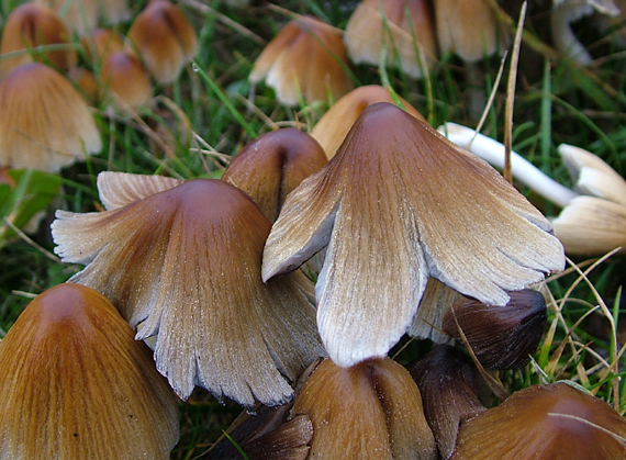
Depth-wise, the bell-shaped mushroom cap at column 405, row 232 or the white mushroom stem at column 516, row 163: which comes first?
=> The bell-shaped mushroom cap.
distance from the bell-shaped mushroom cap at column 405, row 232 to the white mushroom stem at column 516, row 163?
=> 5.9 centimetres.
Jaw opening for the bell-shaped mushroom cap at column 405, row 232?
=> 3.2 centimetres.
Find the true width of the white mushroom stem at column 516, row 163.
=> 0.3 centimetres.
